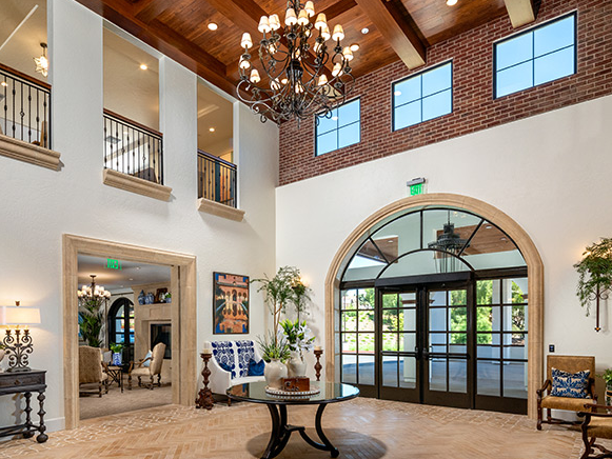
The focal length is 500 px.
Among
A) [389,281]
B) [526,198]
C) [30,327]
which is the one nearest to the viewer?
[30,327]

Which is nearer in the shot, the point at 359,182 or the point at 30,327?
the point at 30,327

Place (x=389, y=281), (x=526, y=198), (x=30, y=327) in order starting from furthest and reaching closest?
(x=389, y=281)
(x=526, y=198)
(x=30, y=327)

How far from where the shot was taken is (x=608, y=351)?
6628 millimetres

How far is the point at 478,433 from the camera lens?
6.25 meters

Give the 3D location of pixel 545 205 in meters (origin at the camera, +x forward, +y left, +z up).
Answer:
(7.33, -3.38, 0.34)

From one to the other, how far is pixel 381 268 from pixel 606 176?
3.74m

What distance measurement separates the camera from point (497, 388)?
7.63 meters

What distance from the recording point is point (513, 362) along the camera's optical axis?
24.6 feet

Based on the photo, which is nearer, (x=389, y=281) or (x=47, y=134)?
(x=47, y=134)

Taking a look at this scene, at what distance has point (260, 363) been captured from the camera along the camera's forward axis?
8.72m

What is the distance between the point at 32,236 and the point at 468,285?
6.38 m

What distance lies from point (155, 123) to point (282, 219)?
3.76m

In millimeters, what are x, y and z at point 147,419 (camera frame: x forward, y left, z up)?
(6918, 2233, -2683)

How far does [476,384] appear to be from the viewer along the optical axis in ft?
25.7

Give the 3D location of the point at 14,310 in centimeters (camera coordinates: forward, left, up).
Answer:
(546, 331, -91)

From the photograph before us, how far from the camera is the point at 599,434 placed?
4.86 metres

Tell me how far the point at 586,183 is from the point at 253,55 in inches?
224

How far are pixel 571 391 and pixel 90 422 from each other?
620cm

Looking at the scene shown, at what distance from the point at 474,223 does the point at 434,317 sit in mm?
1667

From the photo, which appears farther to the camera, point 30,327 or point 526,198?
point 526,198

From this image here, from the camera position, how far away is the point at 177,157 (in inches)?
329

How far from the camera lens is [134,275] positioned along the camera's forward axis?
1265cm
